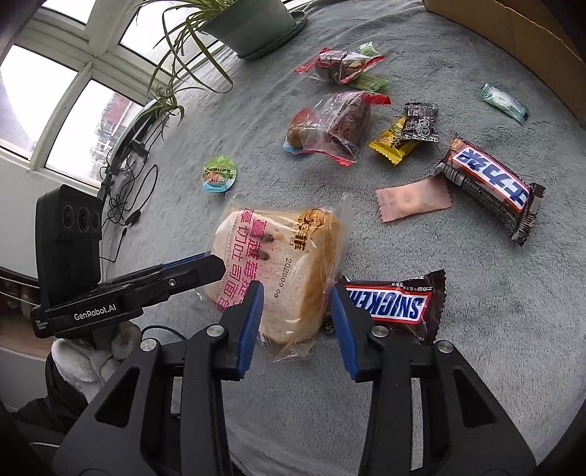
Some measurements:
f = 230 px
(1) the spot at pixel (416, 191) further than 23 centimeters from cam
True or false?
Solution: false
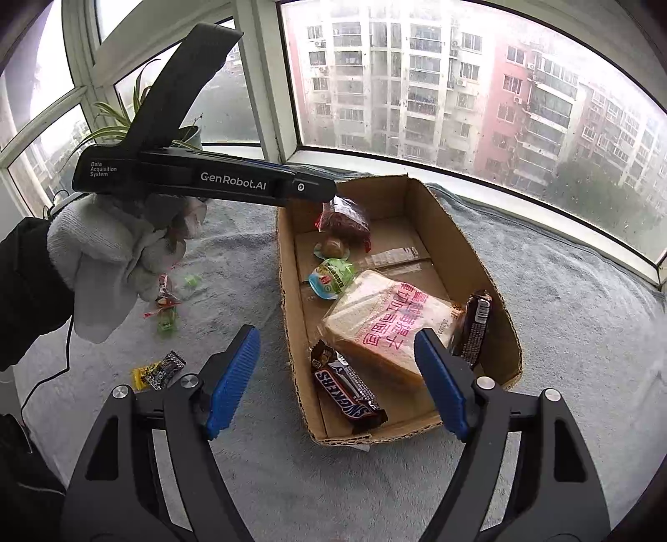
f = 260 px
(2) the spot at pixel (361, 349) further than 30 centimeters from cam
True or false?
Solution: false
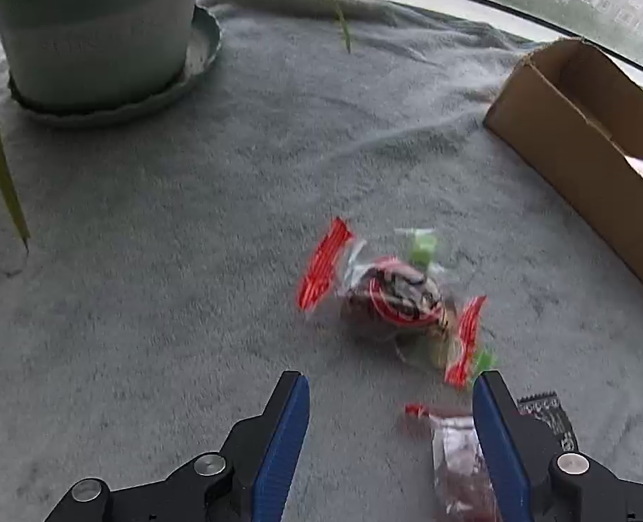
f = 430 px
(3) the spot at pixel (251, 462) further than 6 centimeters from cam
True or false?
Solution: true
